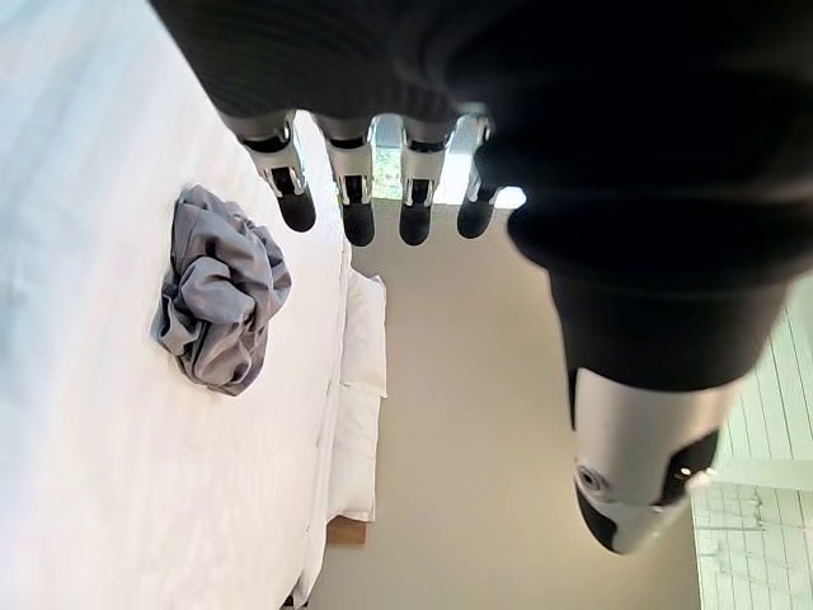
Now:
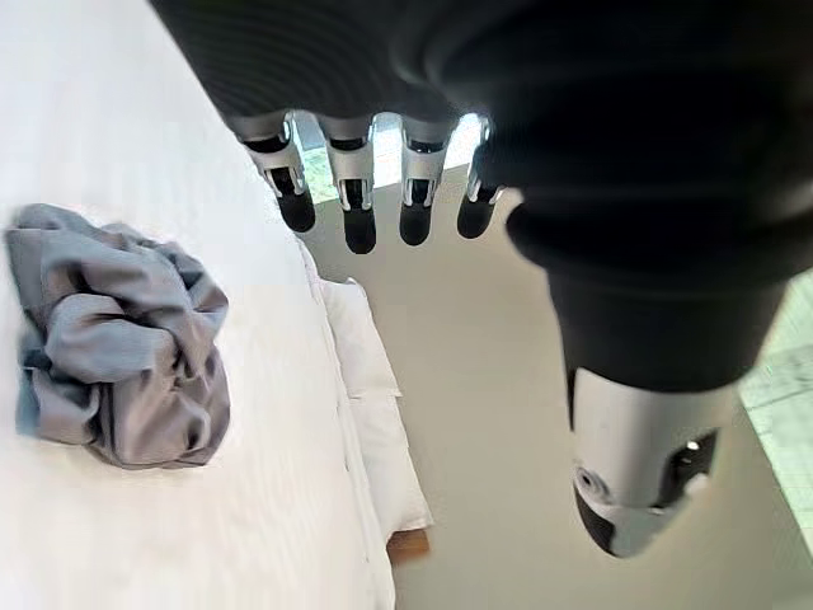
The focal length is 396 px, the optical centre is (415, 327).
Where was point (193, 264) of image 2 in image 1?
[276, 251]
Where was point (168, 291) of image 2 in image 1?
[262, 272]
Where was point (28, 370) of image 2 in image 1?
[165, 297]
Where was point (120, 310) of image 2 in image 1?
[228, 275]
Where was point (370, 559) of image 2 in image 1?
[311, 526]
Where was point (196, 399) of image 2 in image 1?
[247, 348]
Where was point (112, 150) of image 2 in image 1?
hidden
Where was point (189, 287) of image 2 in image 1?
[271, 269]
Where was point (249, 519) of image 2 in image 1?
[243, 450]
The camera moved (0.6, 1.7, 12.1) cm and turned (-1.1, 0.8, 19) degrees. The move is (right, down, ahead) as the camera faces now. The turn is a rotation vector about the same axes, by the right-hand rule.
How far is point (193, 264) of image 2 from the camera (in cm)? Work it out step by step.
In image 1: (276, 251)
Lens distortion: small
With the camera's turn undone = (276, 251) rotated by (1.1, -0.8, -19) degrees = (251, 294)
Disparity in x = 251 − 193 = 58 px
Pixels from centre = 251 − 415 = -164 px
Depth = (focal length × move right − pixels from centre × move ahead) / disparity = (396 × 0.6 − (-164) × 12.1) / 58 = (237.6 − (-1984.4)) / 58 = 2222 / 58 = 38.3 cm
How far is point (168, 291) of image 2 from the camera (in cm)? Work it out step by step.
In image 1: (262, 272)
Lens distortion: small
With the camera's turn undone = (262, 272) rotated by (1.1, -0.8, -19) degrees = (245, 318)
Disparity in x = 245 − 168 = 77 px
Pixels from centre = 245 − 415 = -170 px
Depth = (focal length × move right − pixels from centre × move ahead) / disparity = (396 × 0.6 − (-170) × 12.1) / 77 = (237.6 − (-2057)) / 77 = 2294.6 / 77 = 29.8 cm
